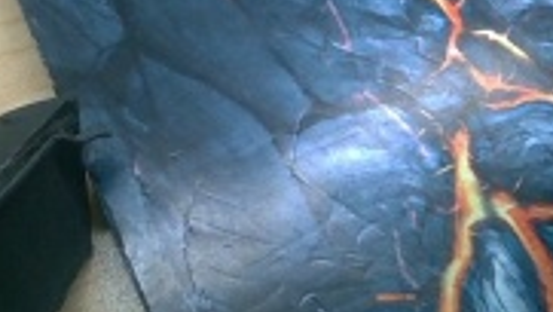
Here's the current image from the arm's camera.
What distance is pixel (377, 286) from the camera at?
Roughly 99 mm.
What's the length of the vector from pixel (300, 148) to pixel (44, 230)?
~44 mm
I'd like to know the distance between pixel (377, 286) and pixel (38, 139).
~52 mm
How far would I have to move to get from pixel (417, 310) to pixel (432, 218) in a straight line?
~14 mm
